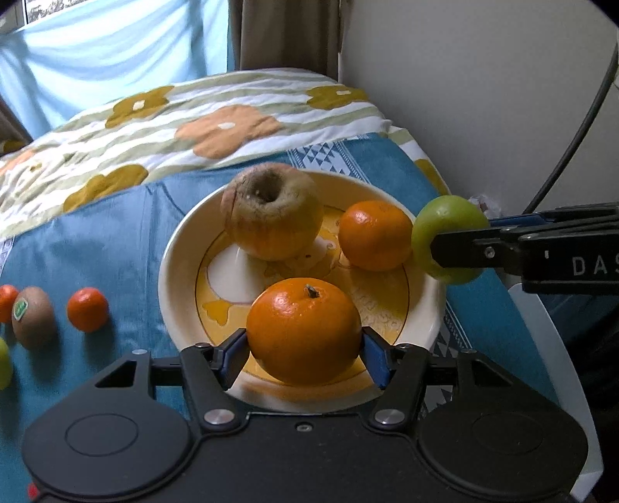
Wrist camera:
What's the z-distance of the surface at (392,355) from the camera? Round it.
Roughly 4 inches
is the surface at (397,33) behind the surface at (317,66) depth-wise
No
Work out which of the surface at (453,79) and the surface at (424,315) is closer to the camera.
The surface at (424,315)
How far does the surface at (416,302) lie from the point of view of this shot? Round it.
Roughly 8 inches
how far the surface at (286,399) from the surface at (424,315)
Round it.
Roughly 4 inches
I want to know how far the surface at (286,399) is from the camera. Round it.
Roughly 5 inches
